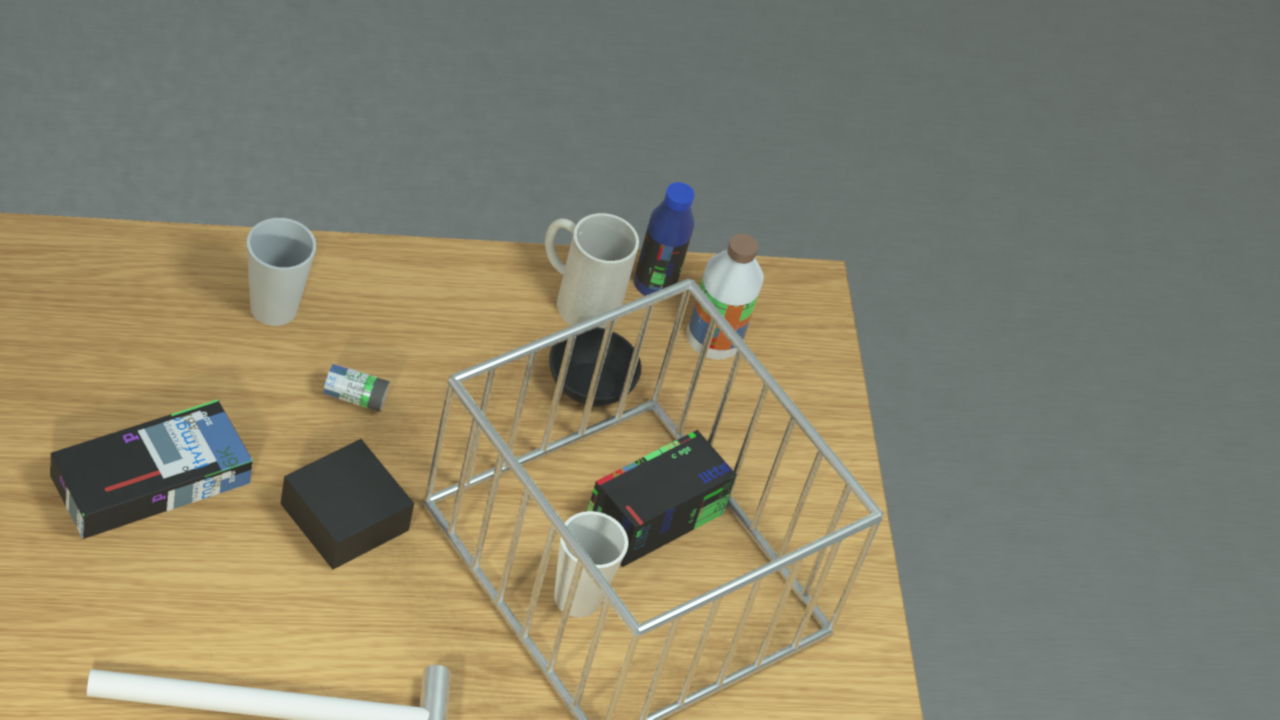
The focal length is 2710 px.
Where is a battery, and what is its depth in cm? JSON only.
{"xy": [356, 387], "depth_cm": 274.5}
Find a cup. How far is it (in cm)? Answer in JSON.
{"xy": [602, 550], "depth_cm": 264.0}
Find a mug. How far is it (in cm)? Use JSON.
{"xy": [593, 265], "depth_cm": 280.7}
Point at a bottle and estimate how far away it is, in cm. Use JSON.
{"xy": [729, 294], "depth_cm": 281.4}
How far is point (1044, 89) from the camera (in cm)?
461.6
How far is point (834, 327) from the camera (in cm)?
295.4
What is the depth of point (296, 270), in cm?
273.8
